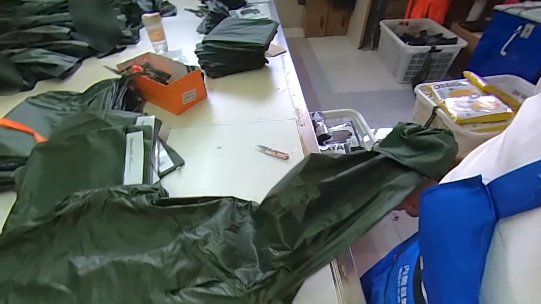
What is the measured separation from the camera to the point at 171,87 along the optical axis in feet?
2.698

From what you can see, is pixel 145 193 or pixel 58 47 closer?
pixel 145 193

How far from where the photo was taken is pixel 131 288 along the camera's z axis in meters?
0.460

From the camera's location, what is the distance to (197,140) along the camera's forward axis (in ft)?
2.558

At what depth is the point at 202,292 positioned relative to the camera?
1.490ft

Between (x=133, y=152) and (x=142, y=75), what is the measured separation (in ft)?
1.029

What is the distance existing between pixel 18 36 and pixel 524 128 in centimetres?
183.6

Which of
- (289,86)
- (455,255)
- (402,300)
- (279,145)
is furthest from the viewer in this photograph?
(289,86)

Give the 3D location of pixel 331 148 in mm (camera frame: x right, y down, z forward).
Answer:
(349, -19, 1424)

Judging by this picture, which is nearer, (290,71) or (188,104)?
(188,104)

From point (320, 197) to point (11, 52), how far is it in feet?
4.788

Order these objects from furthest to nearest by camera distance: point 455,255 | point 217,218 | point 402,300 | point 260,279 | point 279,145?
point 279,145 → point 217,218 → point 260,279 → point 402,300 → point 455,255

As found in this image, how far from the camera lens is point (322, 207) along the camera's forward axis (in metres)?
0.468

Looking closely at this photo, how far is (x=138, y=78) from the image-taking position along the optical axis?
86.8 centimetres

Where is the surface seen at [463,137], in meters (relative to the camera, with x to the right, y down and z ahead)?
(1.199, -0.091, 1.549)

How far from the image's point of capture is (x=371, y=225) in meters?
0.437

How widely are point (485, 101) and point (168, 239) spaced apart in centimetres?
218.6

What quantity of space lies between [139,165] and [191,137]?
18.2 cm

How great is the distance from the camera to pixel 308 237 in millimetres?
456

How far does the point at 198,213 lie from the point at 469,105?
6.466ft

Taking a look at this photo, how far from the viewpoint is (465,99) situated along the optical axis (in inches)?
70.93

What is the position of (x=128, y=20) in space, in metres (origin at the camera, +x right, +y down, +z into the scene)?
(-0.844, -0.779, 1.480)

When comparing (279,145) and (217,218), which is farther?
(279,145)
